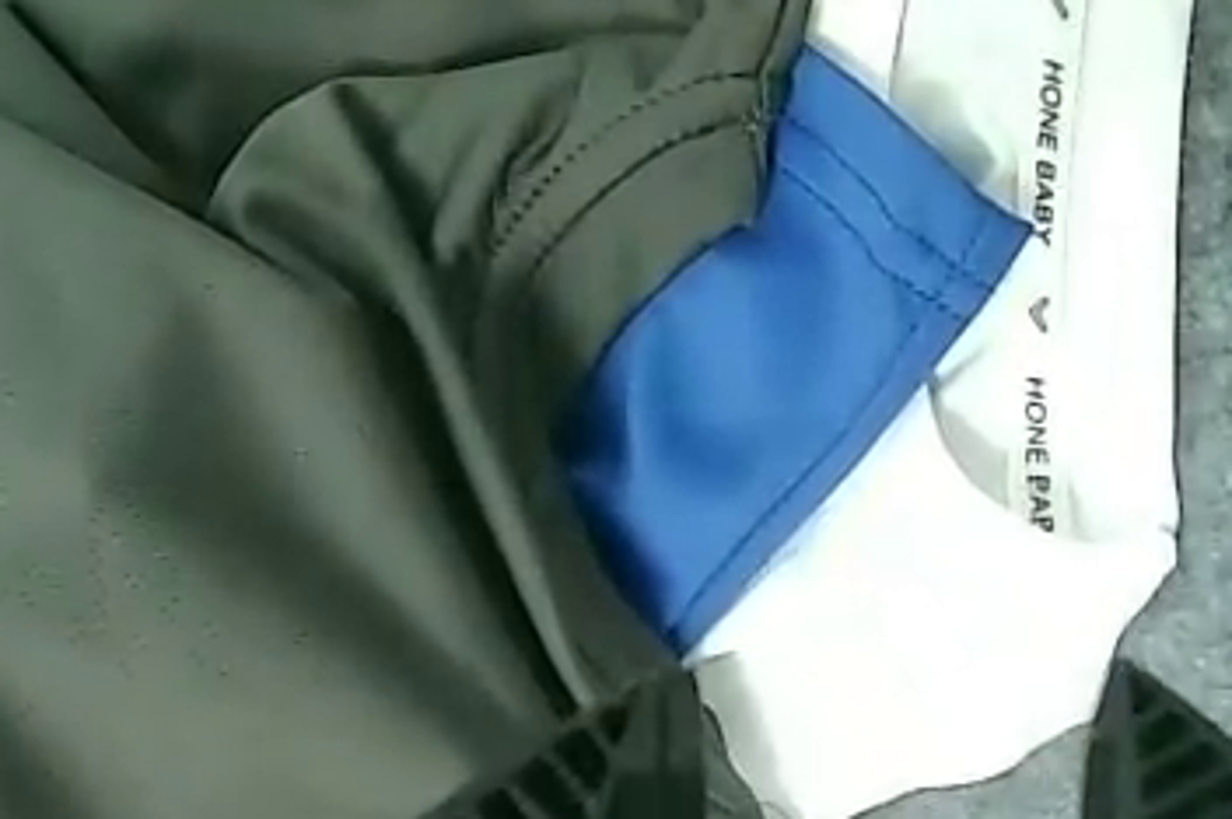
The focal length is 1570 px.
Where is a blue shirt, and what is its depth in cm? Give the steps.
Pixel: (761, 341)
Edge pixels: (605, 562), (920, 137)
Size in the image = √((920 - 605)² + (562 - 137)²) = 529 px
True size ≈ 8.1 cm
Distance = focal length × true size / size in the image = 1570 × 8.1 / 529 = 24.0 cm
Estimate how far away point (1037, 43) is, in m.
0.243
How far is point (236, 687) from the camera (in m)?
0.206
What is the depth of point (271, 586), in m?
0.209
